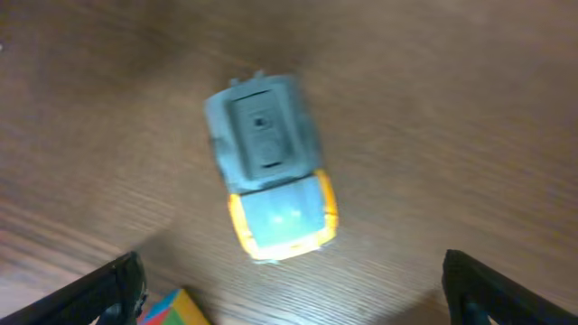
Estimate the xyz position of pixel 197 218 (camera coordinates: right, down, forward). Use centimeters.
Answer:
(-6.1, 4.0, 20.2)

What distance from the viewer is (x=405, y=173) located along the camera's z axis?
0.21 meters

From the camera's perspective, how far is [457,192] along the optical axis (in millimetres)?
216

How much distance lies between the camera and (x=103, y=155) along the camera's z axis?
0.20 m

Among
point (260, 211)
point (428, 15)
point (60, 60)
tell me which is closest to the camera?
point (260, 211)

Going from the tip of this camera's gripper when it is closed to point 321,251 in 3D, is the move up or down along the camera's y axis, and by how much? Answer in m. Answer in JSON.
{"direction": "down", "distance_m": 0.029}

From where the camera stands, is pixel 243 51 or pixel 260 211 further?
pixel 243 51

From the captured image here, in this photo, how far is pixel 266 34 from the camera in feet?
0.67

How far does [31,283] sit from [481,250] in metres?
0.32

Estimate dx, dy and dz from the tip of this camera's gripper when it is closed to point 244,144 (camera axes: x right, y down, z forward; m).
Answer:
(-0.019, -0.043, 0.043)

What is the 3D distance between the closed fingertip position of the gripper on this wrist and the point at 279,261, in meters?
0.12

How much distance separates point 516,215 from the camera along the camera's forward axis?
0.722 feet

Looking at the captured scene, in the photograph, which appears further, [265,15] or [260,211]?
[265,15]

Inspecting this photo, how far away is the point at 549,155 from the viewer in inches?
8.75

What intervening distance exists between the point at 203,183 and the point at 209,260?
0.05m

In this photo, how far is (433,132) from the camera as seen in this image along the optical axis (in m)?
0.21

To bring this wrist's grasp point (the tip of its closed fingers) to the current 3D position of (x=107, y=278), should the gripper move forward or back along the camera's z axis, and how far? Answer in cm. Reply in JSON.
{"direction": "back", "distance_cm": 1.8}

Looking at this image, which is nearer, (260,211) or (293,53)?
(260,211)

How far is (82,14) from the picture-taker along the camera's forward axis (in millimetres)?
195

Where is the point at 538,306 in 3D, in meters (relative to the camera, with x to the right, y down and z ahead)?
(0.054, 0.031, 0.062)

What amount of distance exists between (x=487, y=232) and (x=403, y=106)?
114 millimetres

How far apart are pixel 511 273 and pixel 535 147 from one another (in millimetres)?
98

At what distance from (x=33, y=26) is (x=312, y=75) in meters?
0.19

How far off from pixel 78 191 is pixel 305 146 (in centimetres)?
16.2

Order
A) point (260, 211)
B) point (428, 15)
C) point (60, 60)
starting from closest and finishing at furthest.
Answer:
1. point (260, 211)
2. point (60, 60)
3. point (428, 15)

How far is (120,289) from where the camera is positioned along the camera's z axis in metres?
0.08

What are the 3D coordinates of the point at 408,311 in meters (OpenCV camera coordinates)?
(0.090, 0.111, 0.213)
